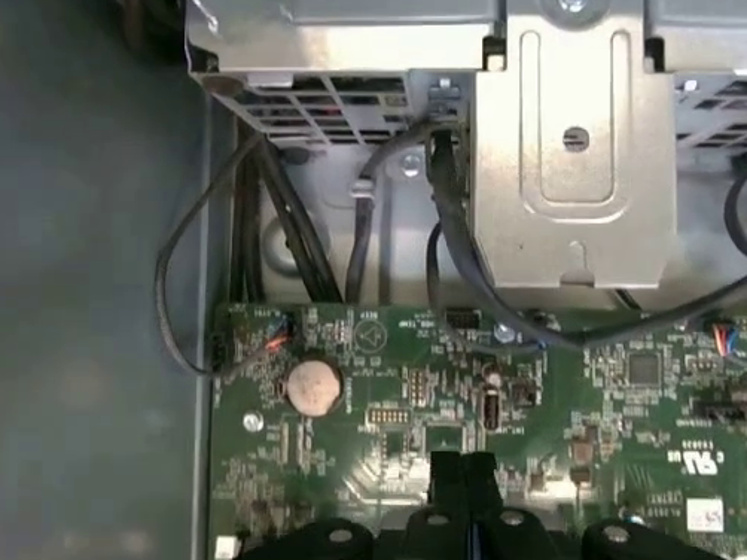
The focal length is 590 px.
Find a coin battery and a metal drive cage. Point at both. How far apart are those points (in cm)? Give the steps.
Coin battery: pixel (314, 387), depth ≈ 21.6 cm
Metal drive cage: pixel (572, 103), depth ≈ 14.2 cm
Offset across the image ≈ 11.5 cm
Depth offset = 21.6 − 14.2 = 7.4 cm
Total distance = √(offset across the image² + depth offset²) = √(11.5² + 7.4²) = 13.7 cm
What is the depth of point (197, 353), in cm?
21.5
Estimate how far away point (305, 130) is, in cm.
21.0
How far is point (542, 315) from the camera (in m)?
0.22
